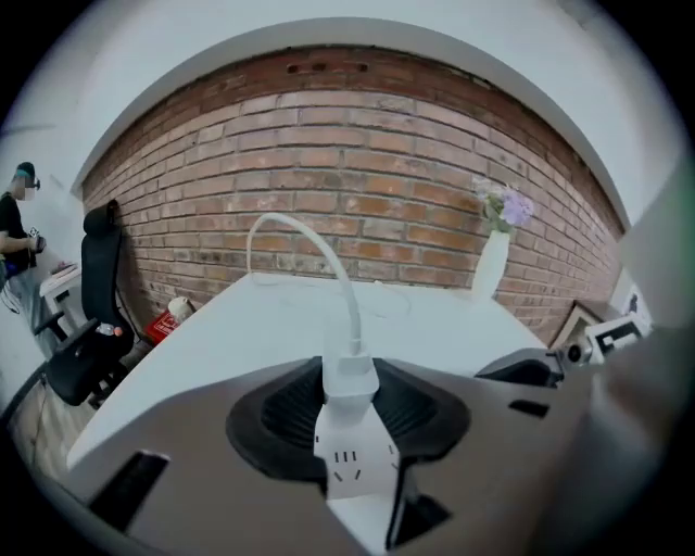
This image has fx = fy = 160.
Quick one: point (380, 311) or point (364, 239), which is farther out from the camera?
point (364, 239)
Next: point (302, 207) or point (369, 315), which is closer to the camera?
point (369, 315)
What depth would a depth sensor at the camera report for point (438, 173)? Measure in mm. A rough figure will do.
362
Give me the range from the camera to point (320, 144). Measure in mm. A rough figure will do.
349
Depth estimate for point (436, 325), please. Measure in mm. A rough figure will do.
316
